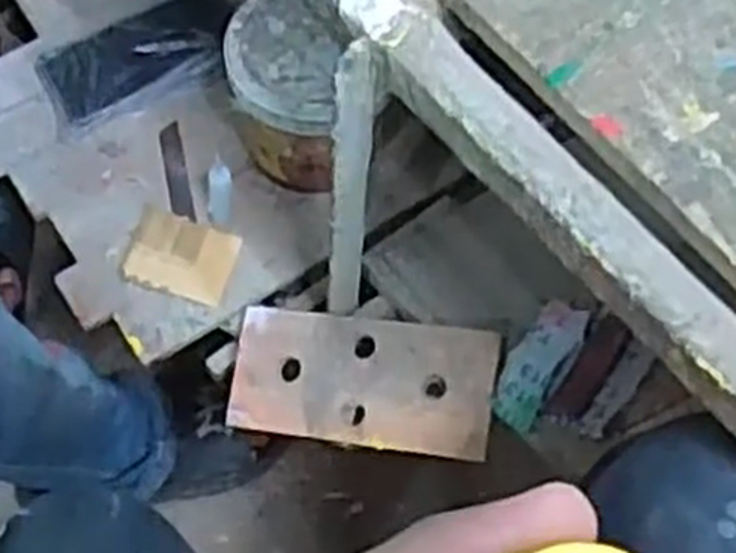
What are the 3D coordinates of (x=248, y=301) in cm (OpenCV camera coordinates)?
(-9.3, 1.9, 88.5)

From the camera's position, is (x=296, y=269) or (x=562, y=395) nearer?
(x=562, y=395)

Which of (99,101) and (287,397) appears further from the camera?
(99,101)

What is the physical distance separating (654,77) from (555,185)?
76 millimetres

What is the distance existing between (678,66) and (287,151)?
0.361 meters

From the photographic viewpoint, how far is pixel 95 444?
874mm

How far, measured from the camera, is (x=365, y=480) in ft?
3.686

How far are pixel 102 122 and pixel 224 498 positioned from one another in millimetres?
384

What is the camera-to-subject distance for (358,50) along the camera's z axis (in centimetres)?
60.0

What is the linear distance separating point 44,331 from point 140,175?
0.317 meters

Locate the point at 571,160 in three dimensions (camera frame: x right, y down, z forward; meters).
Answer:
(0.100, -0.057, 0.561)

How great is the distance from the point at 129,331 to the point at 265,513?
0.321 meters

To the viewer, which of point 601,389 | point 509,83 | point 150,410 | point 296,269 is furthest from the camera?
point 150,410

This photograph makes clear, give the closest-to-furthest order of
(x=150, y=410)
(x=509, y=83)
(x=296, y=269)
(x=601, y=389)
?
(x=509, y=83) < (x=601, y=389) < (x=296, y=269) < (x=150, y=410)

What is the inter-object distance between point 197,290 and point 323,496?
0.326 metres

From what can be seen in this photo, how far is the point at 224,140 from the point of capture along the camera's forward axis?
3.051 feet

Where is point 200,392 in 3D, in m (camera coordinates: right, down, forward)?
(-0.157, 0.108, 1.068)

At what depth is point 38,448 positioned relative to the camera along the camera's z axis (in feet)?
2.588

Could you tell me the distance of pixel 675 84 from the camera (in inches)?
22.21

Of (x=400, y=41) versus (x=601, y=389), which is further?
(x=601, y=389)

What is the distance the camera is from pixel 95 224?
0.894 meters

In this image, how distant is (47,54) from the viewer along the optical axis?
956 mm

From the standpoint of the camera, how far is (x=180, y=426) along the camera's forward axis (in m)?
1.058
